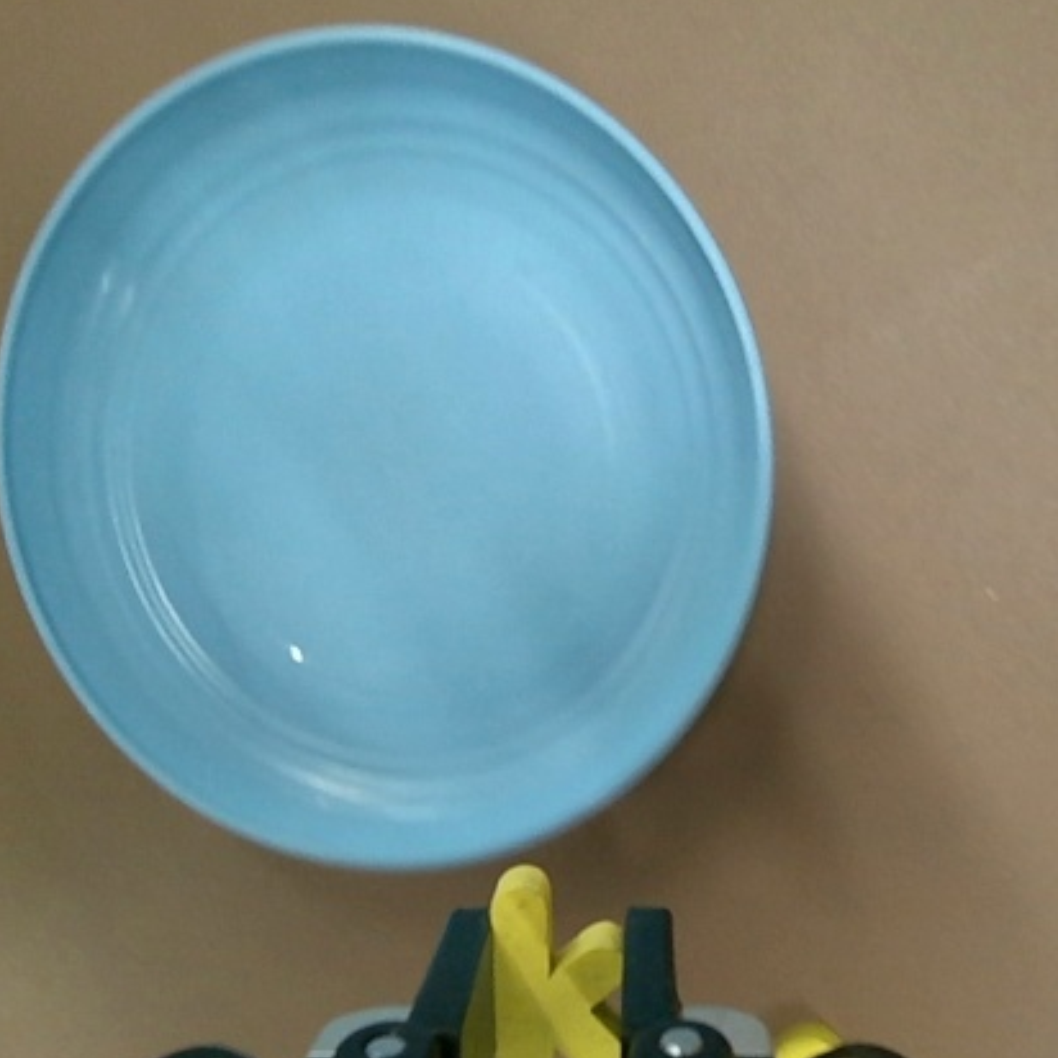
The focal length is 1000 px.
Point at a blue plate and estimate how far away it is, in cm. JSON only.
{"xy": [381, 440], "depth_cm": 25.7}
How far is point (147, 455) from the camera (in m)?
0.265
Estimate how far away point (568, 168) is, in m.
0.232
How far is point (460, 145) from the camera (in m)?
0.238
